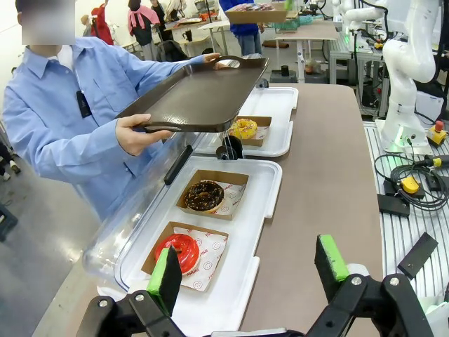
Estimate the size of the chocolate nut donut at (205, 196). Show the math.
True size ≈ 8.9 cm
Edge pixels: (186, 192), (222, 199)
Size in pixels = √((222 - 186)² + (199 - 192)²) = 37 px
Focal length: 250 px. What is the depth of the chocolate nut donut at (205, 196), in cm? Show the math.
Depth = focal length × true size / size in pixels = 250 × 8.9 / 37 = 60.1 cm
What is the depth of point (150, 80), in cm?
74.3
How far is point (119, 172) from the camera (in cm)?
69.5
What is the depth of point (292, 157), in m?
0.687
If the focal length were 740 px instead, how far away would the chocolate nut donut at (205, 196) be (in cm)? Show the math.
Depth = focal length × true size / size in pixels = 740 × 8.9 / 37 = 178.0 cm
